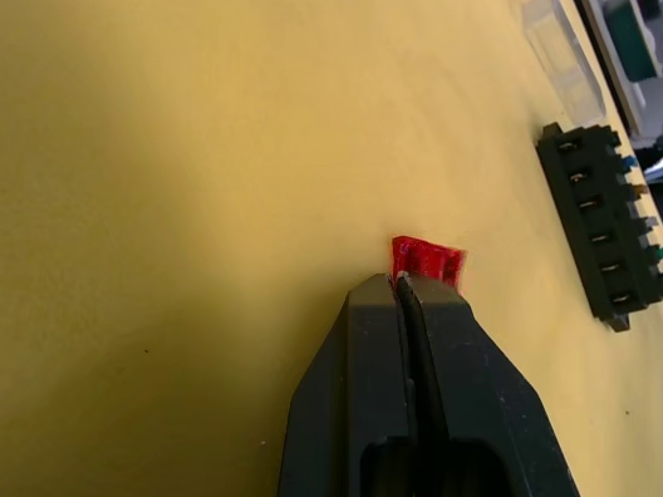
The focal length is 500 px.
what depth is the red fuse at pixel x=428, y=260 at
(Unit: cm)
11.7 cm.

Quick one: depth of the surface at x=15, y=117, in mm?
65 mm.

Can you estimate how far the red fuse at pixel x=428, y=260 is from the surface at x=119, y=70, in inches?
3.0 in.

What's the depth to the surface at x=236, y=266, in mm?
83 mm.

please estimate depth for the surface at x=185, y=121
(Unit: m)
0.083 m.

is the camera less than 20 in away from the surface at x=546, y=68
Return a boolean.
True

